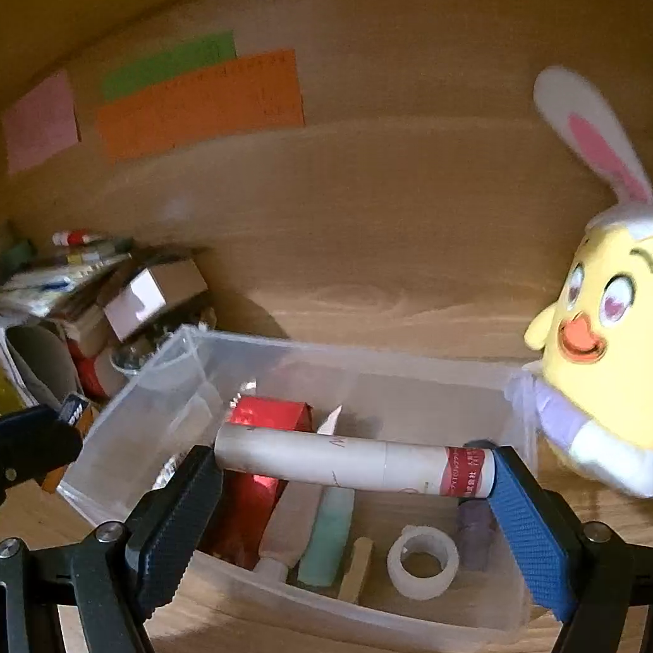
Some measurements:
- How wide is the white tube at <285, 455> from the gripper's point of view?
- 0.6 inches
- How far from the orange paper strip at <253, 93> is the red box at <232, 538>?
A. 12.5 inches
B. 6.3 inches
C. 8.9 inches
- A
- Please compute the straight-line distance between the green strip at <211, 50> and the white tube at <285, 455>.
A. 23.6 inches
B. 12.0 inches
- B
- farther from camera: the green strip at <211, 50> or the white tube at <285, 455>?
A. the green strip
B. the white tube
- A
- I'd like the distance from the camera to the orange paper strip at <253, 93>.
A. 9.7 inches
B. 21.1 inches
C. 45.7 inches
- A
